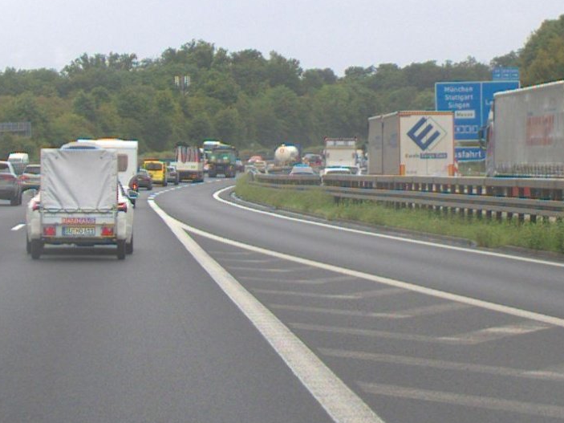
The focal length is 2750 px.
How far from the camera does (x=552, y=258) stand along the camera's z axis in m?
46.3

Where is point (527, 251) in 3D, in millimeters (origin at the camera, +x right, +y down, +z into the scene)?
(4347, 706, 48933)

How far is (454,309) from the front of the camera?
29.1m

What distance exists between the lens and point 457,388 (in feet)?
61.9

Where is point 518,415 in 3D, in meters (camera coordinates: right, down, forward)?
(1.43, 1.22, 16.73)

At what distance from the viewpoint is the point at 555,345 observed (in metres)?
23.7

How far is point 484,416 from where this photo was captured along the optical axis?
1680 centimetres

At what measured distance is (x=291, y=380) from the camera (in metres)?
19.5

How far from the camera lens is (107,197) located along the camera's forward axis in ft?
142

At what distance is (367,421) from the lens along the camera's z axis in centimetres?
1637

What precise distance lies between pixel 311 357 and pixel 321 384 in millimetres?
2450

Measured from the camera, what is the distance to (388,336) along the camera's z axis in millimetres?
24828

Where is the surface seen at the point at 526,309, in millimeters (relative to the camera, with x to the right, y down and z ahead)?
(2593, 1036, 29338)
